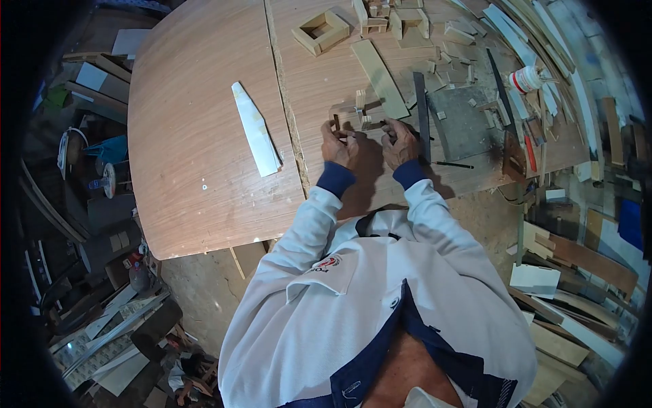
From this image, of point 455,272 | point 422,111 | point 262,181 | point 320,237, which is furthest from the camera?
point 262,181

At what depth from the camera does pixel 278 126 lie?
1.656ft

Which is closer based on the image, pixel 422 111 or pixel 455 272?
pixel 455 272

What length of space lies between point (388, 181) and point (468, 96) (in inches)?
13.06

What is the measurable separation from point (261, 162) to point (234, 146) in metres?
0.109

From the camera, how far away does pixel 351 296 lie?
0.716ft

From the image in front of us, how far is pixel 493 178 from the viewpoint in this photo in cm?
49.1

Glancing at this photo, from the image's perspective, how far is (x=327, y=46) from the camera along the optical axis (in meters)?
0.439

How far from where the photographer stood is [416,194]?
0.399 m

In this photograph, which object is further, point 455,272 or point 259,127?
point 259,127

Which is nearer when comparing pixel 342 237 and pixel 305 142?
pixel 342 237

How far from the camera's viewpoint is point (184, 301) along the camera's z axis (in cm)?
157.6

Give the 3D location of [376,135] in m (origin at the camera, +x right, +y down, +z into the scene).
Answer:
(0.095, -0.184, 0.481)

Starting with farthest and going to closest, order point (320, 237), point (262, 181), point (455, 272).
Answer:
1. point (262, 181)
2. point (320, 237)
3. point (455, 272)

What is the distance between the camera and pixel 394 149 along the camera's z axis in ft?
1.366

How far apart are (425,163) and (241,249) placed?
972mm

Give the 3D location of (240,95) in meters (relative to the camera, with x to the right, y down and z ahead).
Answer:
(-0.275, -0.327, 0.481)

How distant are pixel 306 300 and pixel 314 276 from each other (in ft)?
0.110

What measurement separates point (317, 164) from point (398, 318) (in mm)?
429

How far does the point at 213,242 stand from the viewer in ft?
1.928

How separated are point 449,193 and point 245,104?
612 millimetres

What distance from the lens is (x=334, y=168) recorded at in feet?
1.293

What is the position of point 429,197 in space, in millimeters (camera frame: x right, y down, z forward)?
(182, -28, 384)
